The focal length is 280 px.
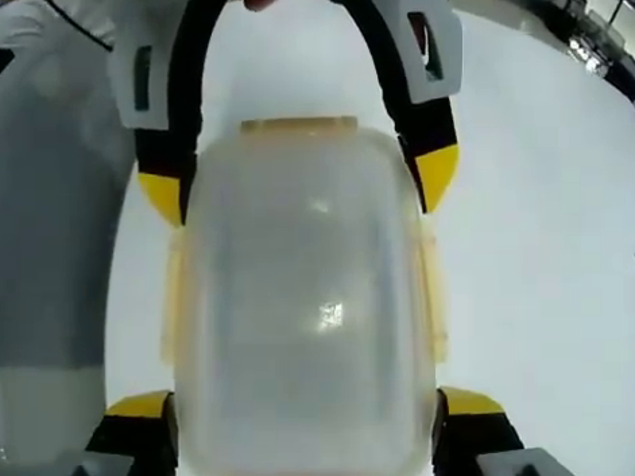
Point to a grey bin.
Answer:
[15,290]

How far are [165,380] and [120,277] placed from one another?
0.09m

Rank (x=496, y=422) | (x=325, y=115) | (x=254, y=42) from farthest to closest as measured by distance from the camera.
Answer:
(x=254, y=42) > (x=325, y=115) > (x=496, y=422)

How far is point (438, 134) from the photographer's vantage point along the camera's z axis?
0.317ft

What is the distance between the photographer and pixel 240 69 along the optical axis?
0.27 m

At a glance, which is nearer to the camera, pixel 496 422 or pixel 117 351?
pixel 496 422

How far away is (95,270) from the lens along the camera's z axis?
0.20 m

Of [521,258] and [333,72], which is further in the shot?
[333,72]

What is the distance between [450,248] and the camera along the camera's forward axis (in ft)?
0.62

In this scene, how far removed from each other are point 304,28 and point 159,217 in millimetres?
298

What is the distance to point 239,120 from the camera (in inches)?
9.22

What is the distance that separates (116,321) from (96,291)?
2.26 inches

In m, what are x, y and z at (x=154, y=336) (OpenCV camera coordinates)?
(-0.113, 0.067, 0.167)

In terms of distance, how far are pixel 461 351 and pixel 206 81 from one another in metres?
0.34

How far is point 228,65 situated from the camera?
0.27m

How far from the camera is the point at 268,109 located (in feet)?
0.78

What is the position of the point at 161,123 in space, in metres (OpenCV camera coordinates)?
(-0.060, -0.046, 0.094)

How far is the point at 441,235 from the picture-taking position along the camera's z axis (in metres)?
0.19
